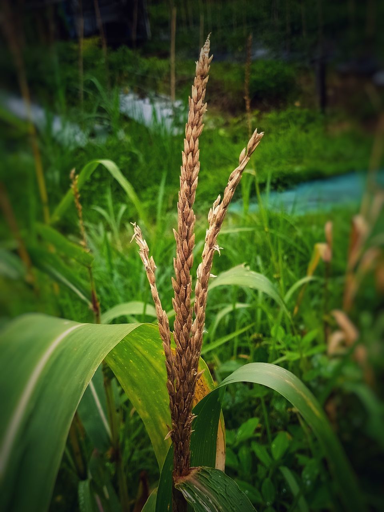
i need the depth for pixel (1, 340)
[A] 6.8 cm
[B] 12.7 cm
[C] 23.9 cm
[C]

Please report the distance between the lens and pixel (94, 357).
[A] 9.8 cm
[B] 16.1 cm
[C] 26.4 cm
[C]

Let me know the depth of the dried brown tassel at (187, 263).
[A] 25.6 cm
[B] 16.9 cm
[C] 7.4 cm
[D] 11.2 cm
[A]

Report the depth value at the brown dried stalk at (182, 269).
[A] 16.7 cm
[B] 25.9 cm
[C] 10.8 cm
[B]

